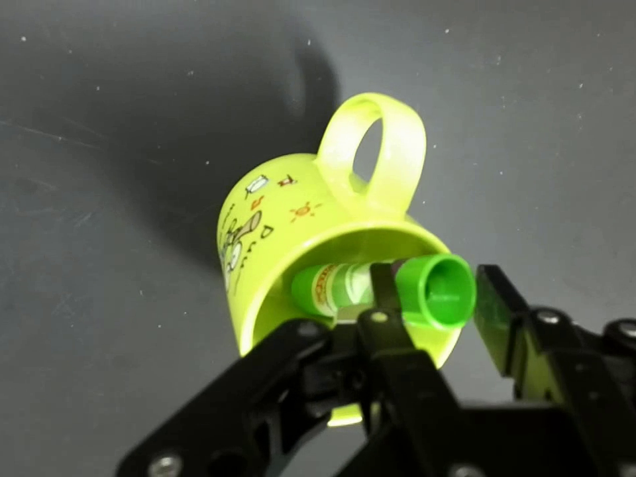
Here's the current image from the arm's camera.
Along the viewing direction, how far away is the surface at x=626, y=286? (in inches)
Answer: 13.9
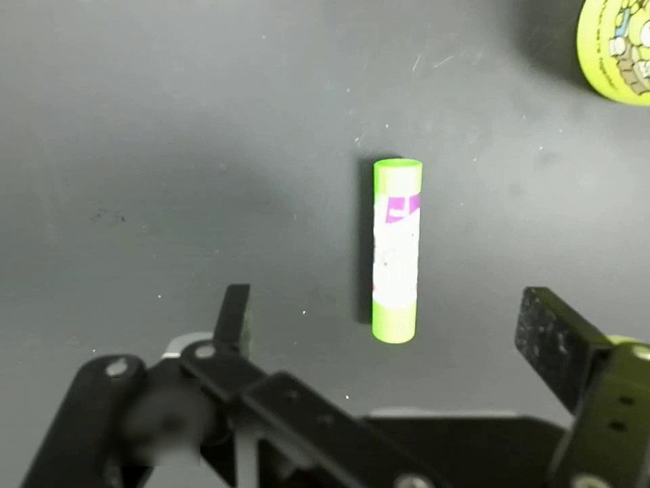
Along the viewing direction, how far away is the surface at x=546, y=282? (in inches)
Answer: 13.1
